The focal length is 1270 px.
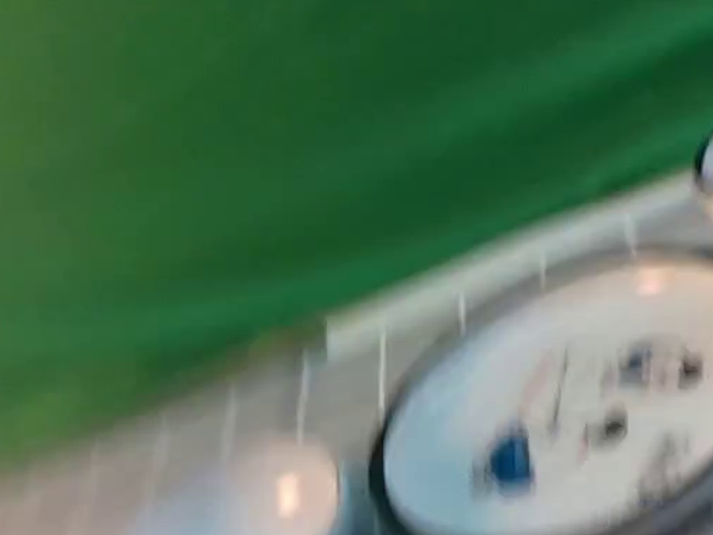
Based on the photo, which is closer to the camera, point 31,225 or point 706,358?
point 706,358

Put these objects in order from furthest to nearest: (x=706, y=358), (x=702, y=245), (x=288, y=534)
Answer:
(x=702, y=245)
(x=288, y=534)
(x=706, y=358)

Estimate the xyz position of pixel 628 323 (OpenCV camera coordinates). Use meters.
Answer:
(0.124, 0.026, 0.579)

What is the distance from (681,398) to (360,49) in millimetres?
262

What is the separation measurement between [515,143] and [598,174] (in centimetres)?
4.9

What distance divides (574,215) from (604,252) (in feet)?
0.166

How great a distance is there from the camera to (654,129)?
0.683 metres

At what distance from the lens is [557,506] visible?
0.505 meters

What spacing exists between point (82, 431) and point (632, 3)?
1.392ft

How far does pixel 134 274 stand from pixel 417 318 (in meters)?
0.172

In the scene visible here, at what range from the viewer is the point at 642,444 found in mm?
508

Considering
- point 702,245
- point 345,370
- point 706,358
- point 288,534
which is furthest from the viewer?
point 345,370

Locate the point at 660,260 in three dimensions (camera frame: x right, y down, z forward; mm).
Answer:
(138, -3, 579)

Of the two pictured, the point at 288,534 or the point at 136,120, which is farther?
the point at 136,120

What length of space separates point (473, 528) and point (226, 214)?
0.278 metres

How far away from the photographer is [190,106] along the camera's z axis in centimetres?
69.5

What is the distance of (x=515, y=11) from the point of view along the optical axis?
2.149 ft

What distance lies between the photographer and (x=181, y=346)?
0.764m

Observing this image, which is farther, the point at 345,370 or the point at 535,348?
the point at 345,370

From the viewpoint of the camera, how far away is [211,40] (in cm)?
67.6

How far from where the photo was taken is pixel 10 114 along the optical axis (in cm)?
70.8

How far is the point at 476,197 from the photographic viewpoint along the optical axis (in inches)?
27.90

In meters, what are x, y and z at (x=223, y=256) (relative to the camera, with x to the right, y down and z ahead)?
(-0.077, -0.006, 0.738)
